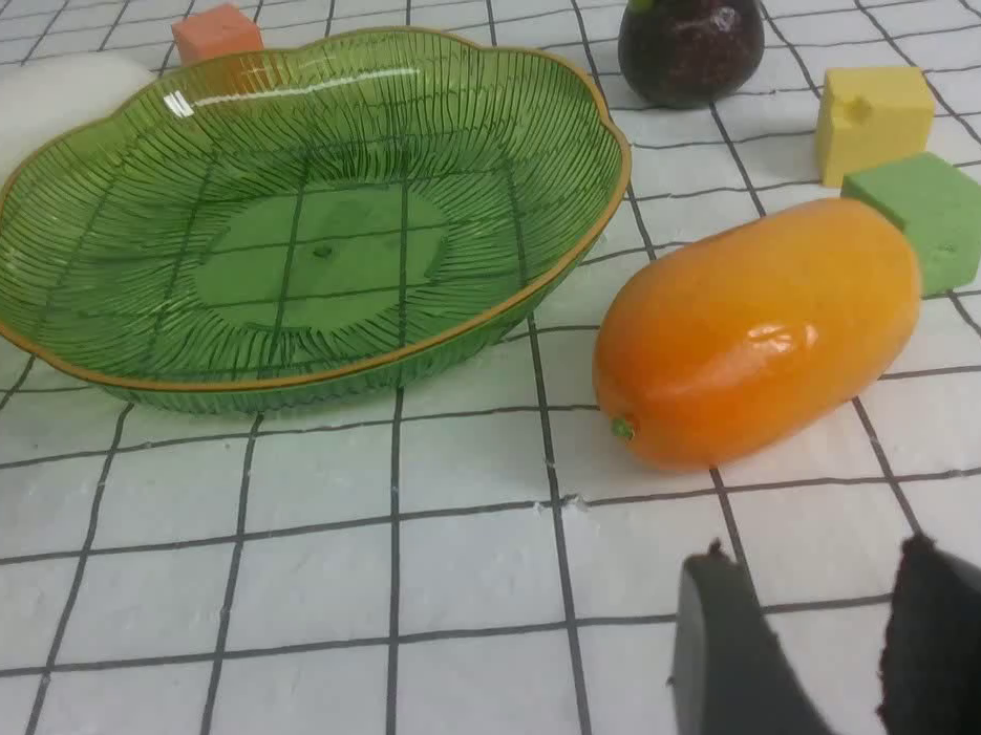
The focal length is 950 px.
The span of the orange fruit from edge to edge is 59 mm.
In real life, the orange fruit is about 104 mm long.
